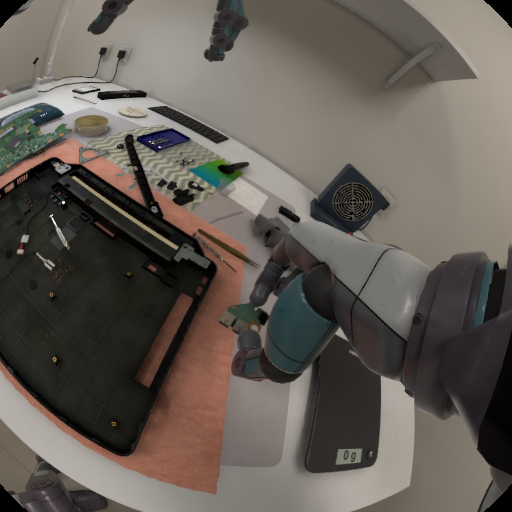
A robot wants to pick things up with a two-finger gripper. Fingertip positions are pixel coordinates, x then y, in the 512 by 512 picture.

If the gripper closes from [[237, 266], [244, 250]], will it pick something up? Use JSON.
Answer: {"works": true}

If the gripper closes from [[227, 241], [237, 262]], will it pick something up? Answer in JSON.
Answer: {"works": false, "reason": "slips"}

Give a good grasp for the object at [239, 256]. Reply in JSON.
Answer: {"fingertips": [[230, 261], [234, 242]]}

